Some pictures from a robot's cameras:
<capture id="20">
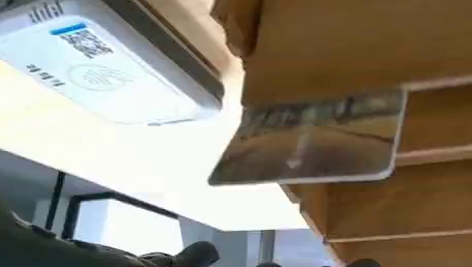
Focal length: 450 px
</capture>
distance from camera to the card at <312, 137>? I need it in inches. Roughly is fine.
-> 5 inches
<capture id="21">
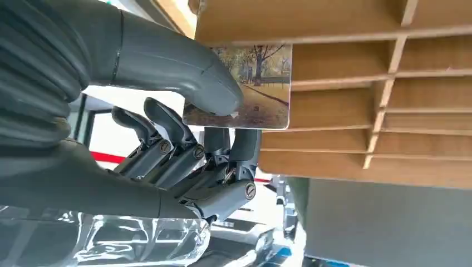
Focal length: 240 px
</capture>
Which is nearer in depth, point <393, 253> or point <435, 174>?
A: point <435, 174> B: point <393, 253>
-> A
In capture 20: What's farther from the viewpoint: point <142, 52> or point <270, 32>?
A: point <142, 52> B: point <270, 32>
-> A
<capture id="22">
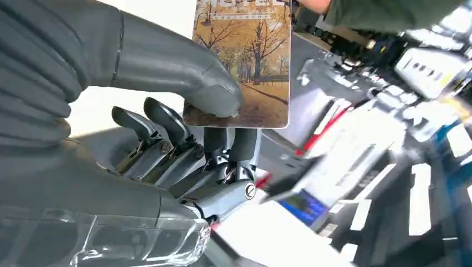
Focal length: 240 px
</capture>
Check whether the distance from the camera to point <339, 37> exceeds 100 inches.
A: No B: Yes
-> A
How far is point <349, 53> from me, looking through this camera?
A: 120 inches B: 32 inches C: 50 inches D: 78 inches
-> D
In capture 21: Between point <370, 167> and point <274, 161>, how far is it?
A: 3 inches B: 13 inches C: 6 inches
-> A
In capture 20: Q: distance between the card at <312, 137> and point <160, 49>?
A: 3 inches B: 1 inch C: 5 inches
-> C
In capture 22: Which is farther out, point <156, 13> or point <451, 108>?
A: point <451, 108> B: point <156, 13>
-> A
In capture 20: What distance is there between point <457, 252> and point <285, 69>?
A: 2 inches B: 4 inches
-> B
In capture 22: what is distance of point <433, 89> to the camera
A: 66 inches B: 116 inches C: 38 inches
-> A
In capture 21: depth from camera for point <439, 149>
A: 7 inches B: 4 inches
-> A
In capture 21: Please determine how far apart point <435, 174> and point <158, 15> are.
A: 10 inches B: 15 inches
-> A
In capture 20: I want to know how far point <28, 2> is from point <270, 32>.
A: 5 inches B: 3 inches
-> A
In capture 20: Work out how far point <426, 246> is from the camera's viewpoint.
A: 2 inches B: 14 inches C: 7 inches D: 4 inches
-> C
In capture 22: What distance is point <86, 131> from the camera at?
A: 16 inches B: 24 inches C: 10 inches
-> A
